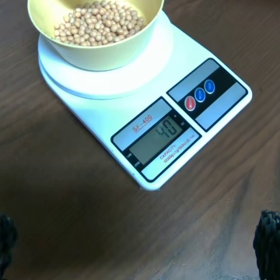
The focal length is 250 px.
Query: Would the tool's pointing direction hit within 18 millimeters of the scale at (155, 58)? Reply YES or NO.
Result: NO
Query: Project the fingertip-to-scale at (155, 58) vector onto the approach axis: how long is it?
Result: 187 millimeters
